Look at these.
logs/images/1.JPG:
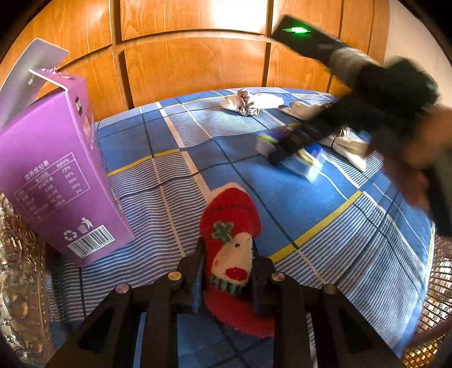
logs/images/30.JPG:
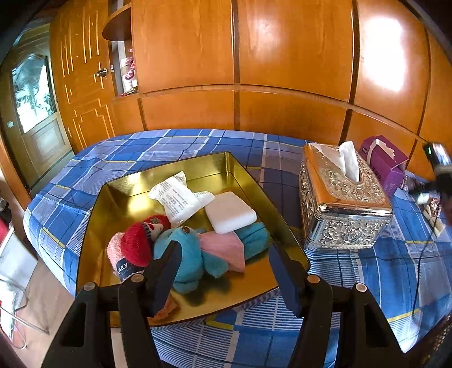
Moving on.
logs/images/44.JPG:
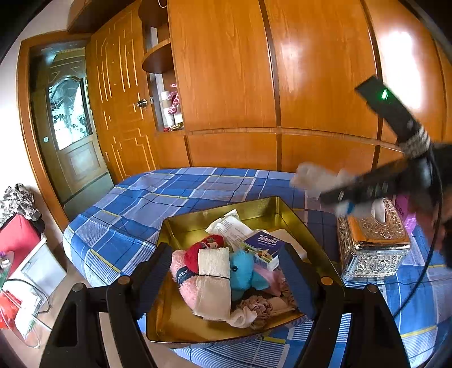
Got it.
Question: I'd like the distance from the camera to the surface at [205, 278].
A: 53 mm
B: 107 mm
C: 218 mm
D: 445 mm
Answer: C

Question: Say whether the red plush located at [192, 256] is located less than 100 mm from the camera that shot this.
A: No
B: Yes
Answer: A

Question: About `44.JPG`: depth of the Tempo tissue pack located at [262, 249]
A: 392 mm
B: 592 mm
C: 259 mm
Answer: C

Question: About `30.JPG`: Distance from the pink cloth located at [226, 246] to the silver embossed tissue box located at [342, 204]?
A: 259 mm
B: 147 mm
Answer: B

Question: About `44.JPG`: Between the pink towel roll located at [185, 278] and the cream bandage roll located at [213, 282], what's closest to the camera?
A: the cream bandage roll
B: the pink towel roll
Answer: A

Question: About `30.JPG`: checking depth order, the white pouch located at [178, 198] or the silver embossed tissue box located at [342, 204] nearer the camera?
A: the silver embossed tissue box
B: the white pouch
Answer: A

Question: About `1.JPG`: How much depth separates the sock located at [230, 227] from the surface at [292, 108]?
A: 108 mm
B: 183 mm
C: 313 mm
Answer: B

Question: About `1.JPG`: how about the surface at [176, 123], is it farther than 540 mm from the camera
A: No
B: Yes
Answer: A

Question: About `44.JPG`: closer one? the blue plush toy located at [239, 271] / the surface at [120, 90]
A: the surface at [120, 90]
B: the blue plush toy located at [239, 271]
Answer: B

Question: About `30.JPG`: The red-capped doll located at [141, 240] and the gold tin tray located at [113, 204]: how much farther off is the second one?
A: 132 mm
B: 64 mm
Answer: A

